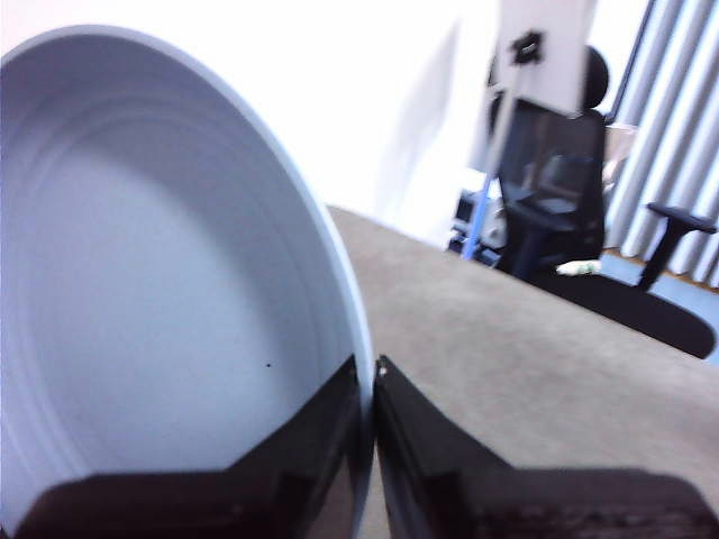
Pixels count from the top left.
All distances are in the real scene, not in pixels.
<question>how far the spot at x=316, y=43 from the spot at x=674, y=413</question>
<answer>0.71 m</answer>
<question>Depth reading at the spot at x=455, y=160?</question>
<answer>1.45 m</answer>
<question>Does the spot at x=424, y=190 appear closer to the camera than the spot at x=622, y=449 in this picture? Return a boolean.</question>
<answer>False</answer>
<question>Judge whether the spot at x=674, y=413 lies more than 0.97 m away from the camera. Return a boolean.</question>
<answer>False</answer>
